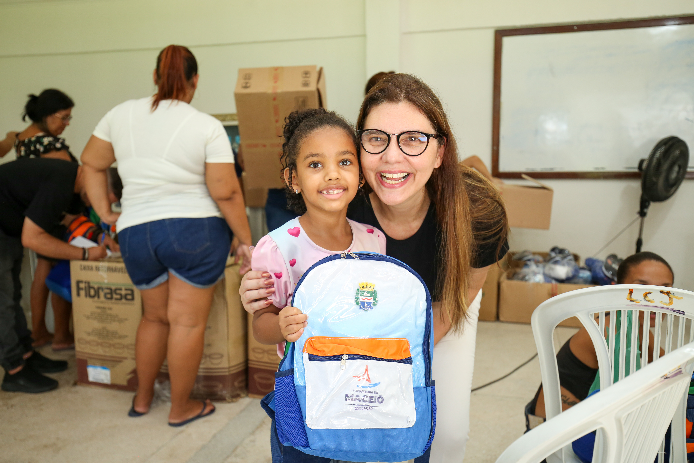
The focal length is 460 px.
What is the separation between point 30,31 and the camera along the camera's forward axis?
4254 millimetres

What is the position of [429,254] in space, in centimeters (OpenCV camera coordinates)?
(25, 7, 135)

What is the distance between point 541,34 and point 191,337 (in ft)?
11.3

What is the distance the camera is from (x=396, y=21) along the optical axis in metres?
3.71

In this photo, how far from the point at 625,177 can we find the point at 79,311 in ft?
13.0

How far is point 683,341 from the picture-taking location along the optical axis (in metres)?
1.05

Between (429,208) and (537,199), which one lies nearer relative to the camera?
(429,208)

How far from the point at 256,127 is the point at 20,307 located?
1.59m

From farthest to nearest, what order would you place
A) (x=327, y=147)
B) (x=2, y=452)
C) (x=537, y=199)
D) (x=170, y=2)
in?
(x=170, y=2) > (x=537, y=199) > (x=2, y=452) > (x=327, y=147)

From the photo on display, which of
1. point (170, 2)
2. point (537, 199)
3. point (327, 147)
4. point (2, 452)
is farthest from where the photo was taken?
point (170, 2)

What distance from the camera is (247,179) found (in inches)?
105

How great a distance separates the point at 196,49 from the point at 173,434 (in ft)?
10.8

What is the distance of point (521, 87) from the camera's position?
3740 mm

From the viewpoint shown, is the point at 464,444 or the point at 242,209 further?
the point at 242,209

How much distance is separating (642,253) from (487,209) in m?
0.78

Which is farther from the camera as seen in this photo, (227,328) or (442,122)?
(227,328)

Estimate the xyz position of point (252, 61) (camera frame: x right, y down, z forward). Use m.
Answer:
(-0.82, -1.48, 3.98)

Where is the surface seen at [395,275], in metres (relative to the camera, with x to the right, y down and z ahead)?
(0.11, 0.10, 1.04)

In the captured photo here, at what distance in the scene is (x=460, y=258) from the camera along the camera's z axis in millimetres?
1263

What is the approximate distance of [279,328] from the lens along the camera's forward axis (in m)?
1.06

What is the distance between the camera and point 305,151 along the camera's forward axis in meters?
1.21

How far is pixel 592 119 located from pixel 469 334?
3025 mm

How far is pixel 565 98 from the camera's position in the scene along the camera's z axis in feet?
12.1
